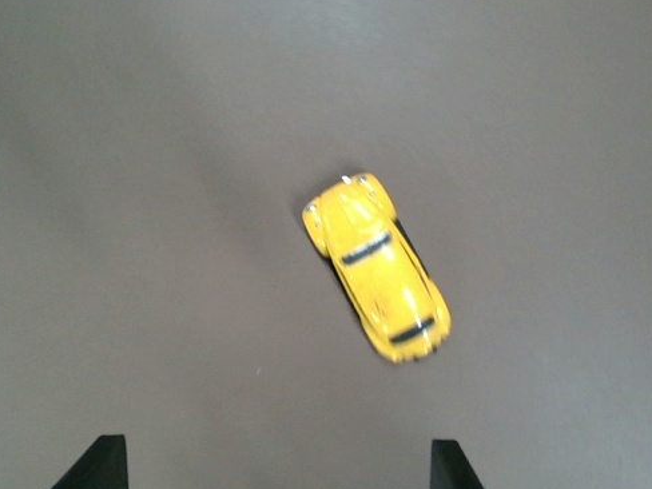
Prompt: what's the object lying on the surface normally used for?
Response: playing with or collecting

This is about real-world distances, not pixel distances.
Prompt: What is the direct line distance between the spot at pixel (114,191) and the spot at pixel (616,197)?
Response: 0.281 m

Prompt: How far off is the spot at pixel (616,197) from whoever took this picture?
Response: 0.284 m

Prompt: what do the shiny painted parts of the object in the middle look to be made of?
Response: they look like painted metal or hard plastic.

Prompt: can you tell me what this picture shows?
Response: a small yellow toy car sits on a plain grey-brown surface, with two dark gripper tips poking in at the bottom edge.

Prompt: What is the depth value of the spot at pixel (410,291)?
Response: 0.265 m

